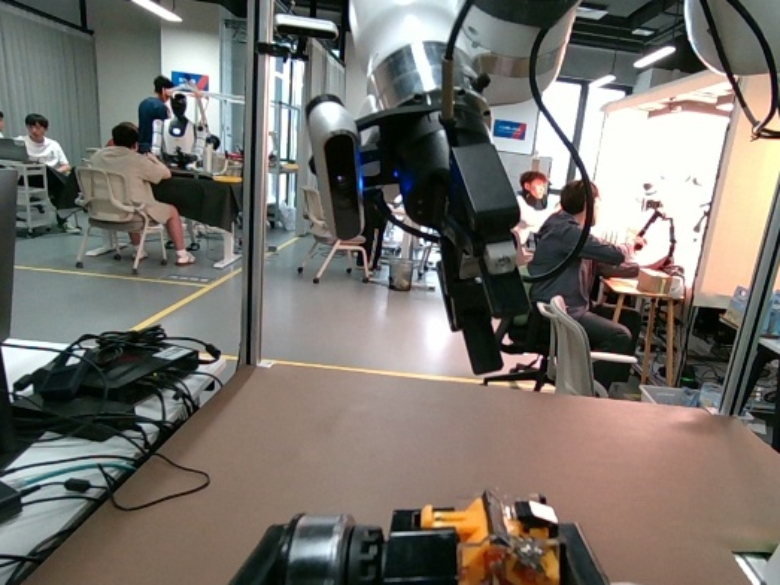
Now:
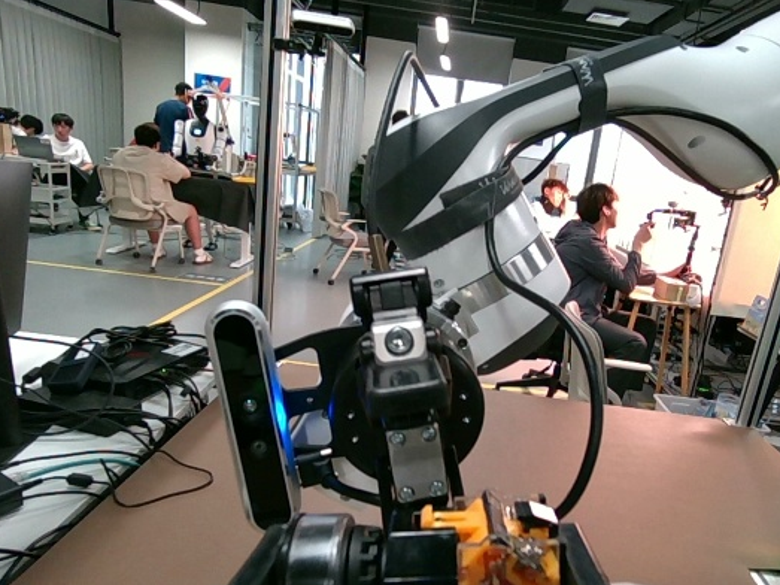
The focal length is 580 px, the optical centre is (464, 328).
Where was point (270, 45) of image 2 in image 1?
[254, 48]
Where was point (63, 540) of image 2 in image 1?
[64, 545]
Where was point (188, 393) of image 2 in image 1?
[181, 396]
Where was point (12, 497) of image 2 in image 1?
[11, 504]
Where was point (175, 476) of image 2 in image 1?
[171, 479]
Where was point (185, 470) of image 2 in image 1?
[181, 473]
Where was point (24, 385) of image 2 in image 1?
[16, 392]
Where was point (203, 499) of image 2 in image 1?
[201, 500]
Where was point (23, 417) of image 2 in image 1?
[16, 424]
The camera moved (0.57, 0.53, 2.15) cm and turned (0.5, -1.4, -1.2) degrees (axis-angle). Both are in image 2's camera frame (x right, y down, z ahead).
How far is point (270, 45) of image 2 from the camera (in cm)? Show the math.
Same point in image 1: (254, 48)
Lens distortion: small
Corrected for the turn = (254, 48) rotated by (-0.5, 1.4, 1.2) degrees = (276, 52)
Shift in y = 52 - 45 = 7 px, too small to triangulate
Depth by eye ≈ 116.7 cm
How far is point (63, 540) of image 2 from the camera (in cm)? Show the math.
Same point in image 1: (64, 545)
Lens distortion: small
Corrected for the turn = (64, 545) rotated by (-0.5, 1.4, 1.2) degrees = (79, 539)
Shift in x = 79 - 63 = 16 px
Pixels from centre = 79 - 464 = -385 px
Depth = (focal length · move right - pixels from centre · move ahead) / shift = (580 · 0.57 - (-385) · 2.15) / 16 = (330.6 - (-827.75)) / 16 = 1158.35 / 16 = 72.4 cm
